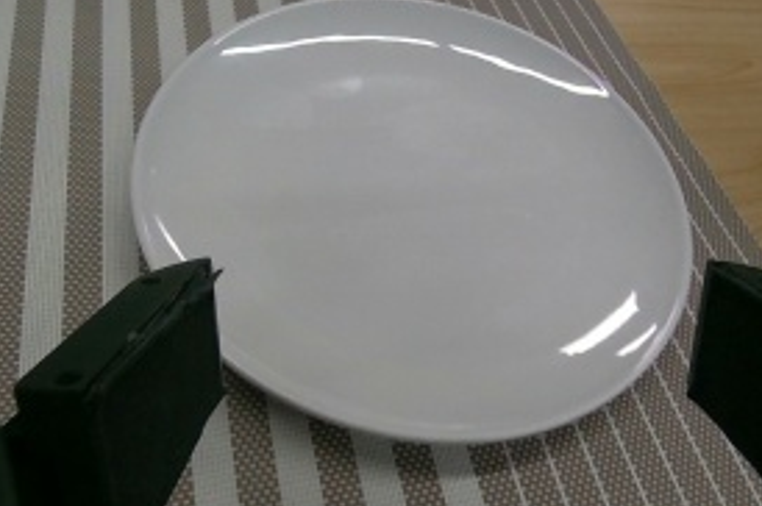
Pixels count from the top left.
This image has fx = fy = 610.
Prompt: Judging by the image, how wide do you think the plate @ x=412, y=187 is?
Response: 19.2 cm.

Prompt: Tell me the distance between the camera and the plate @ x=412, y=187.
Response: 23.5 cm.

